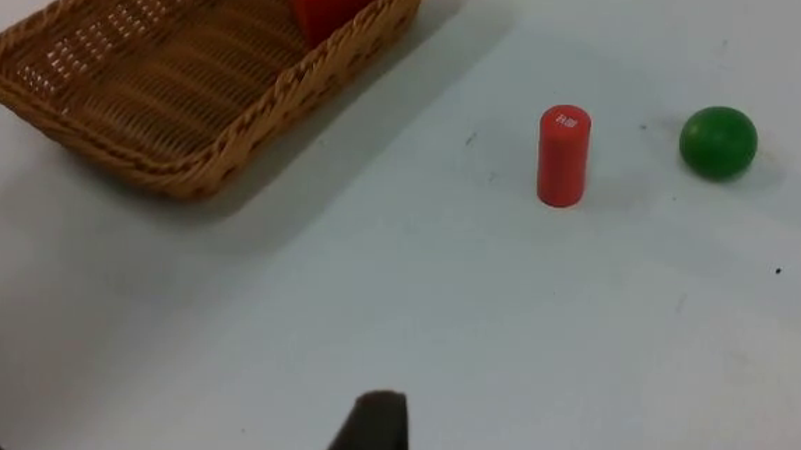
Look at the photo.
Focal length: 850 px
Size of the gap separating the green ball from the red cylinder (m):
0.06
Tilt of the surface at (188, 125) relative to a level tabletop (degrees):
0
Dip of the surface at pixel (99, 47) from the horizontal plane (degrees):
72
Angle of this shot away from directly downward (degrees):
41
